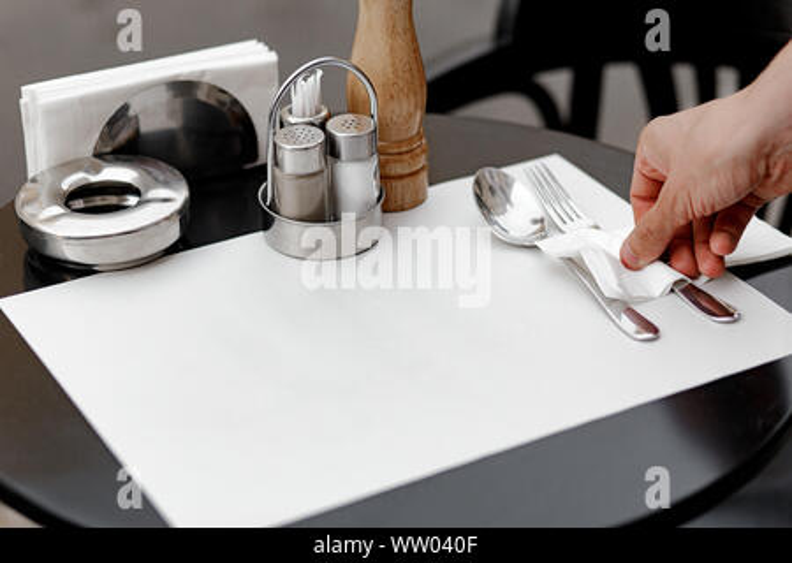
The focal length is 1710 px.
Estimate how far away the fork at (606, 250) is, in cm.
132.4
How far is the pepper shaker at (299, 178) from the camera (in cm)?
126.3
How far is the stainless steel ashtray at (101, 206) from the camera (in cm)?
127.0
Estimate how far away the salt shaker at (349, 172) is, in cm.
127.7
